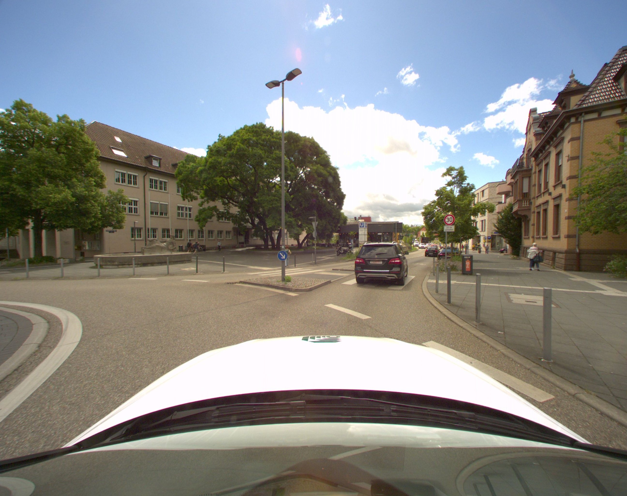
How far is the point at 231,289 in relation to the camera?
333 inches

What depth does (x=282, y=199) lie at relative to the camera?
994 inches

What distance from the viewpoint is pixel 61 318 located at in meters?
5.10

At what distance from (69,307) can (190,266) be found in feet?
34.2

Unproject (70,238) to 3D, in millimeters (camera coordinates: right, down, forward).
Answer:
(-26696, -828, 25319)

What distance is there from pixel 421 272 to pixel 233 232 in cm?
3864

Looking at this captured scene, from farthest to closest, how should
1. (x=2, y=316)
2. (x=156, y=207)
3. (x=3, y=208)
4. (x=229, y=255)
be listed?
(x=156, y=207) → (x=229, y=255) → (x=3, y=208) → (x=2, y=316)

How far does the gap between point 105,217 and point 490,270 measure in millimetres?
31795

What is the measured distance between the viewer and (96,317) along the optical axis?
5.18 meters

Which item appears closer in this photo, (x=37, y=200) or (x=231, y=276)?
(x=231, y=276)

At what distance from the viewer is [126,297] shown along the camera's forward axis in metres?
7.31

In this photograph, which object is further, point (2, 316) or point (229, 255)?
point (229, 255)

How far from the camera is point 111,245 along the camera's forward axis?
2850cm

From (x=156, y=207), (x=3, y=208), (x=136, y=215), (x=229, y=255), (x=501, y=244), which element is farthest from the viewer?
(x=501, y=244)

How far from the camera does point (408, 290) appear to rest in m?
8.26

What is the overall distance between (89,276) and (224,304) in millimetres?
10969

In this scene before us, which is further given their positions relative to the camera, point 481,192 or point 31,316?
point 481,192

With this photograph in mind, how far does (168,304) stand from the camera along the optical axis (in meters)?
6.34

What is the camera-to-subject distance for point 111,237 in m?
28.5

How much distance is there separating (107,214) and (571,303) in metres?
31.1

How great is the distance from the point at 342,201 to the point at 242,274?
21917mm

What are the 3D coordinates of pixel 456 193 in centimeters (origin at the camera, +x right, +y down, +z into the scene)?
(888, -336, 1505)

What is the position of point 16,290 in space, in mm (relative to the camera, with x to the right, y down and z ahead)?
(-11124, 1600, 8662)
